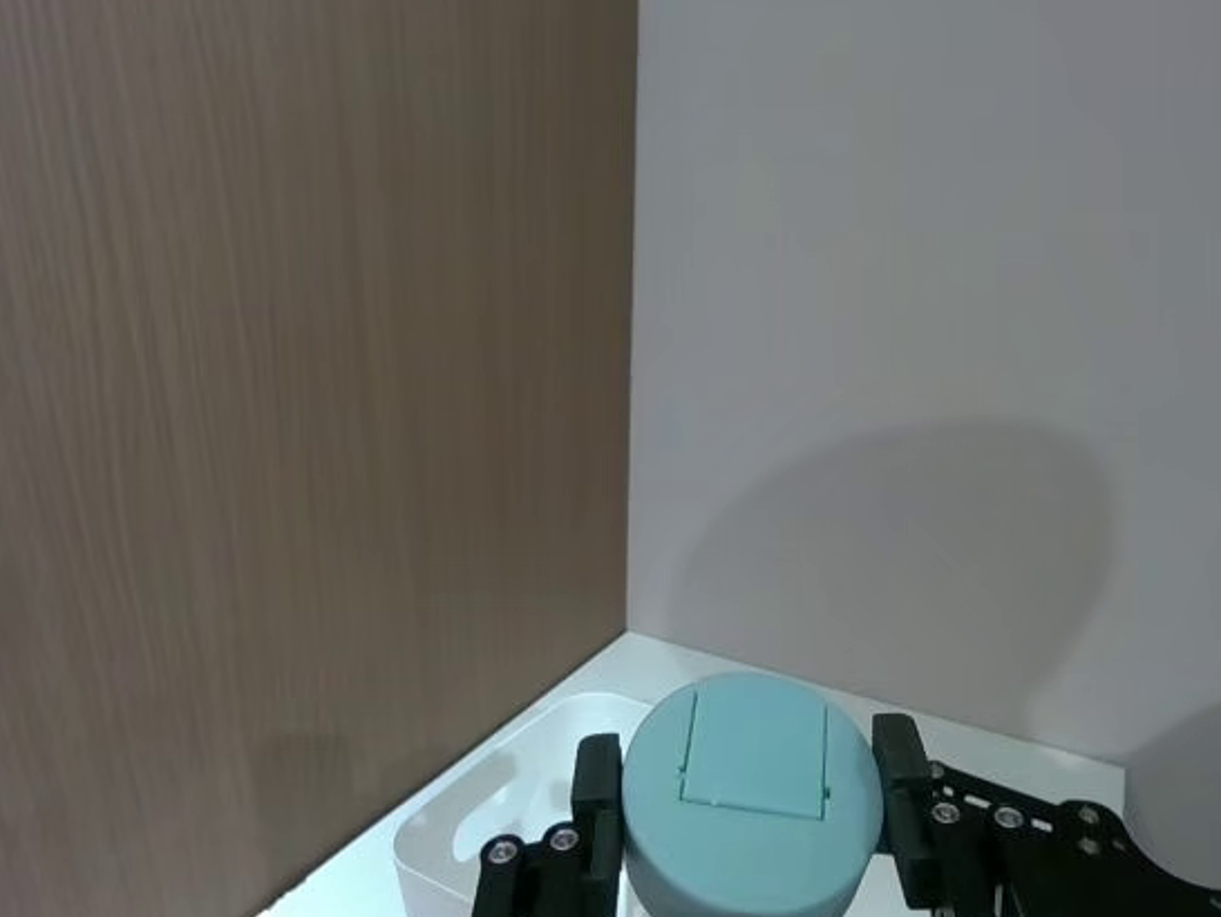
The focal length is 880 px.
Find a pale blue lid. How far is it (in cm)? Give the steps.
Location: (750, 779)
Endpoints: (626, 815), (880, 798)
Size in pixels = sqrt((880 - 626)^2 + (815 - 798)^2) = 255 px
Physical size: about 4.8 cm
Depth = focal length * physical size / size in pixels = 880 * 4.8 / 255 = 16.6 cm
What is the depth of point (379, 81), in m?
0.52
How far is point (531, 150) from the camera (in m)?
0.65
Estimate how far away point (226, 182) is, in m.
0.45
